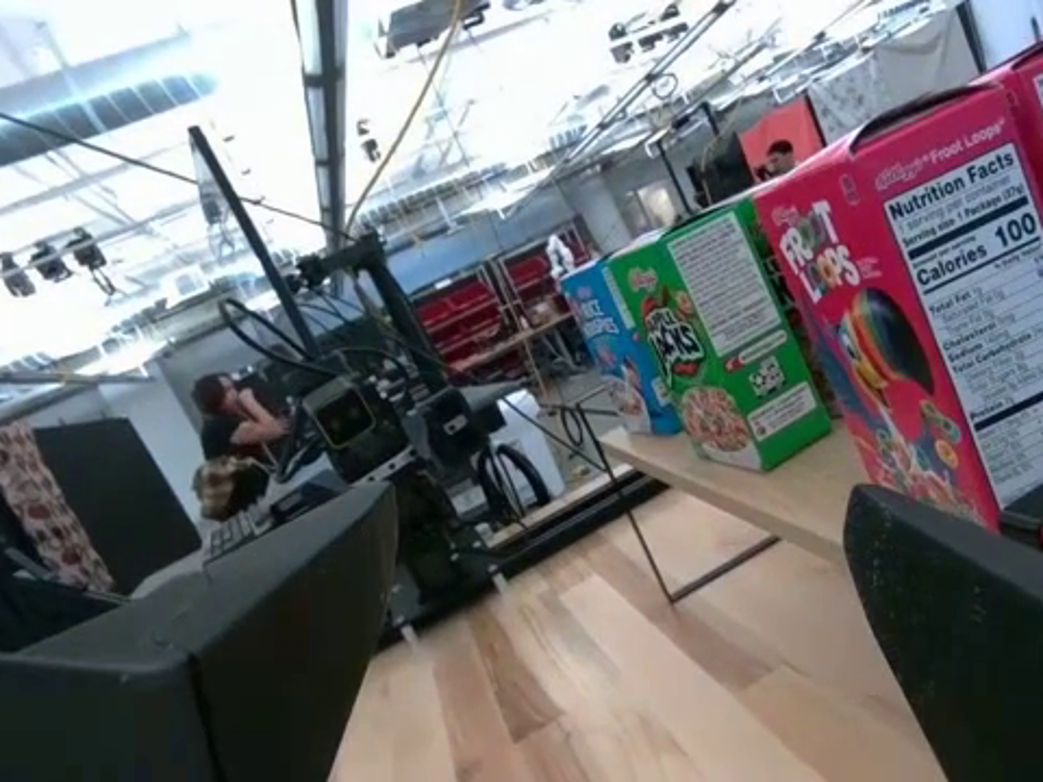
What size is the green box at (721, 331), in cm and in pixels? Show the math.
Real span ≈ 11.8 cm
Edge pixels: (677, 229), (778, 464)
Apparent span = √((778 - 677)² + (464 - 229)²) = 256 px
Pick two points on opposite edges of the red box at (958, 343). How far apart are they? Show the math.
Real span ≈ 10.6 cm
Edge pixels: (869, 126), (1021, 493)
Apparent span = √((1021 - 869)² + (493 - 126)²) = 397 px
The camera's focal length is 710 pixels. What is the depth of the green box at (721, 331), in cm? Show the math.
Distance = focal length · real span / apparent span = 710 · 11.8 / 256 = 32.7 cm
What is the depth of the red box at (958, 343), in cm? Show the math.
Distance = focal length · real span / apparent span = 710 · 10.6 / 397 = 19.0 cm
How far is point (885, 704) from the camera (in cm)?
36.7
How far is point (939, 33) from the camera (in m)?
3.592
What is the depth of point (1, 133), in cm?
297.2
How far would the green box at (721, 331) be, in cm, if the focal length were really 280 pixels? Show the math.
Distance = focal length · real span / apparent span = 280 · 11.8 / 256 = 12.9 cm
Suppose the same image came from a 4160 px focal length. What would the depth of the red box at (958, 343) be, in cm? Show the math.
Distance = focal length · real span / apparent span = 4160 · 10.6 / 397 = 111.1 cm
